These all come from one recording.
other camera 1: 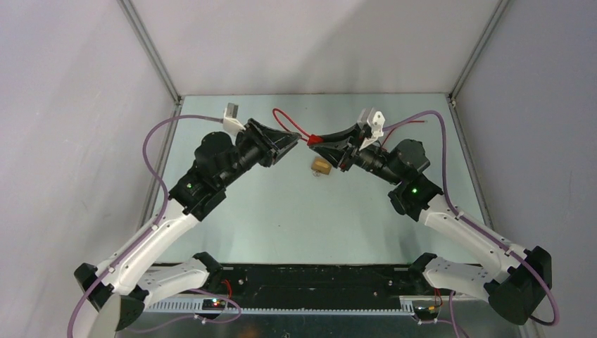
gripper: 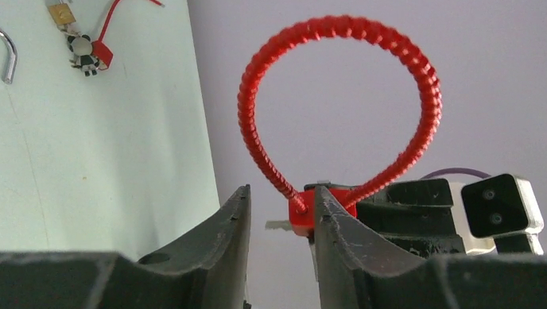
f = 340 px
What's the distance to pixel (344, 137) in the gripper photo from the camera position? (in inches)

30.6 inches or so.

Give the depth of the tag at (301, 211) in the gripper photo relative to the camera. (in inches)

Close to 6.7 inches.

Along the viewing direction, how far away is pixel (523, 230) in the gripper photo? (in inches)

That's 8.9 inches.

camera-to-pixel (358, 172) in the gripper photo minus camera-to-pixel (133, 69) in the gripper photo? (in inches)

Close to 6.2 inches.

